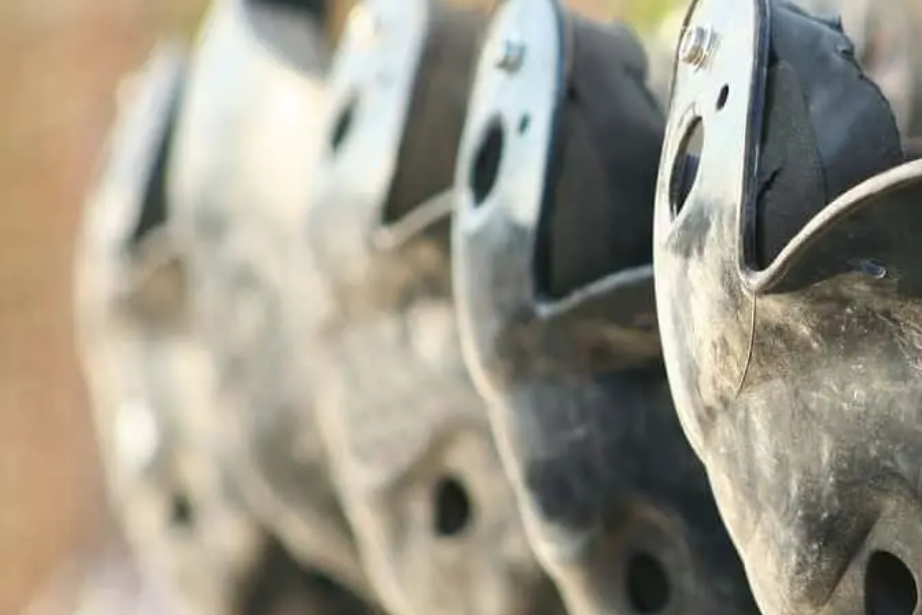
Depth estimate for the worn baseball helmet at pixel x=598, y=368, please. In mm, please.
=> 987 mm.
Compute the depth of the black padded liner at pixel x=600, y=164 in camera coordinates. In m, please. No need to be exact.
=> 0.99 m.
